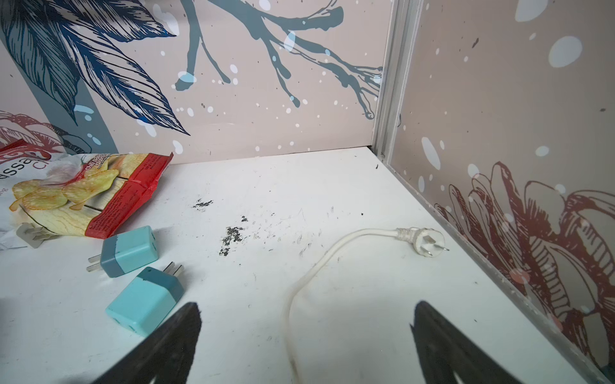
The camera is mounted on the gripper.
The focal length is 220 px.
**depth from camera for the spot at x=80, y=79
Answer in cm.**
37.5 centimeters.

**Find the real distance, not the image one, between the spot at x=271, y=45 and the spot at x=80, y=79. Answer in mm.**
338 millimeters.

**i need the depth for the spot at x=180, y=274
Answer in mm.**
241 millimeters.

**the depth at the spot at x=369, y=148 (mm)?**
549 millimeters.

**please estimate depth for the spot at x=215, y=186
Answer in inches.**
14.9 inches.

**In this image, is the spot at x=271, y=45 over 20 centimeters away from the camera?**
Yes.

